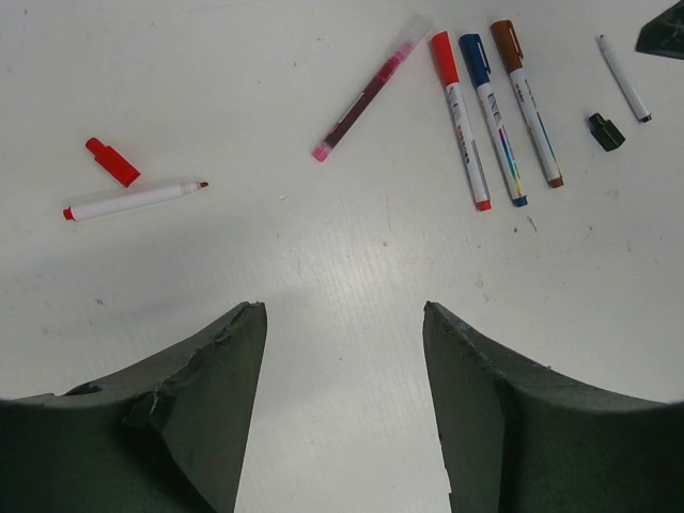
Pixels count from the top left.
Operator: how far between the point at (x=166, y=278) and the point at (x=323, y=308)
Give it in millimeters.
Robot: 107mm.
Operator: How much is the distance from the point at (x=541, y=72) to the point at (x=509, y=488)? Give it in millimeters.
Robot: 365mm.
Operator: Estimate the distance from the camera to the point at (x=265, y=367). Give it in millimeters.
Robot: 287mm.
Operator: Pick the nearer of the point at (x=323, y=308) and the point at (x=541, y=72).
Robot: The point at (x=323, y=308).
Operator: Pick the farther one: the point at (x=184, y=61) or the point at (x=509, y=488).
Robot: The point at (x=184, y=61).
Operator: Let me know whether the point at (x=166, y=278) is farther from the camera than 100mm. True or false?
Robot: True.
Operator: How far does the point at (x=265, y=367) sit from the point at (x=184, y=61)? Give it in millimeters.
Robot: 216mm.
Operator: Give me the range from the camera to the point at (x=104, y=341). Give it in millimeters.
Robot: 265mm.
